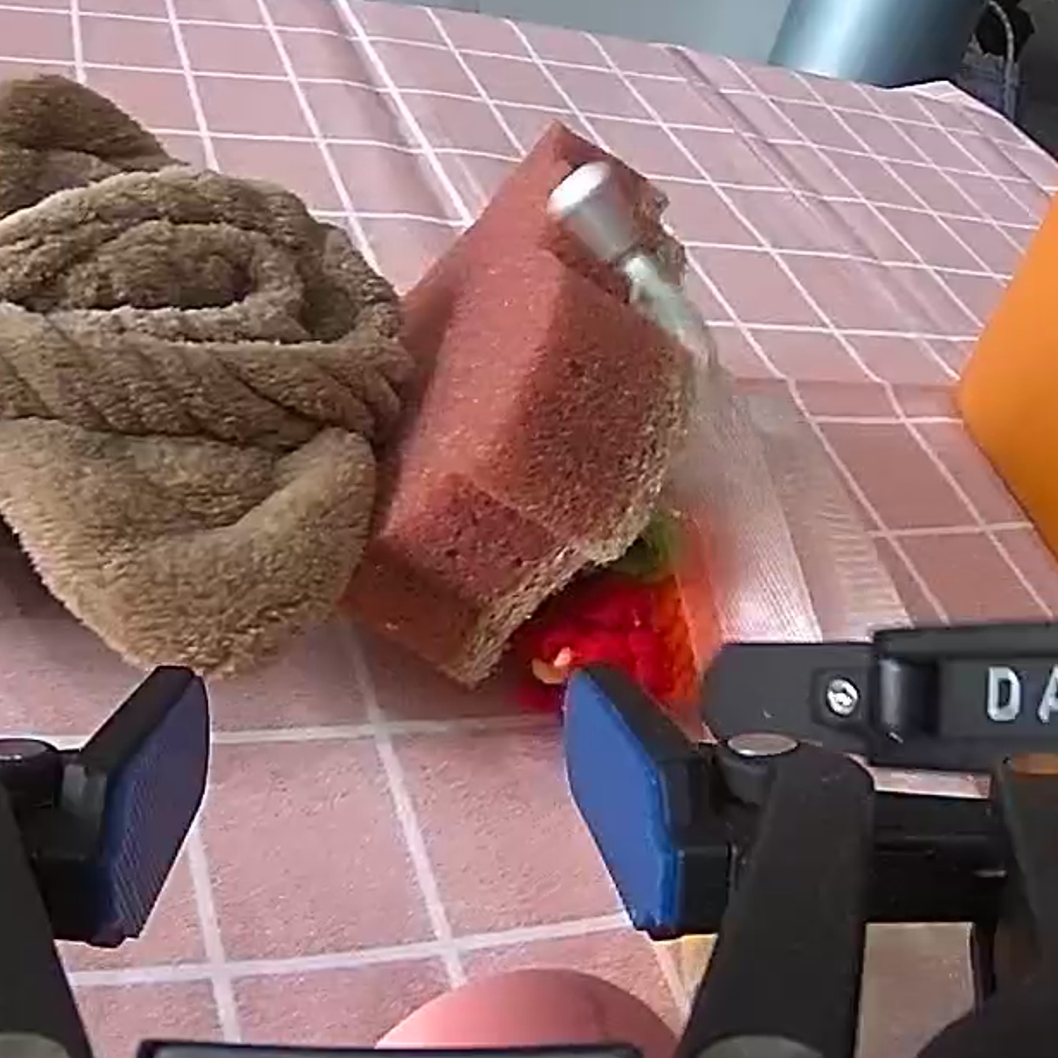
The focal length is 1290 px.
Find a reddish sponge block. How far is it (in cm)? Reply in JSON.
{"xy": [549, 415], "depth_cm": 20.4}
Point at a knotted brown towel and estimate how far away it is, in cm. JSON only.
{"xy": [176, 393], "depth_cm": 21.8}
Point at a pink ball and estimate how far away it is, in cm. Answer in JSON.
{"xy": [511, 1005], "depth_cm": 14.7}
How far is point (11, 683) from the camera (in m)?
0.221
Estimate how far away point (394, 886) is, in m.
0.206
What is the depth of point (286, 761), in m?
0.222
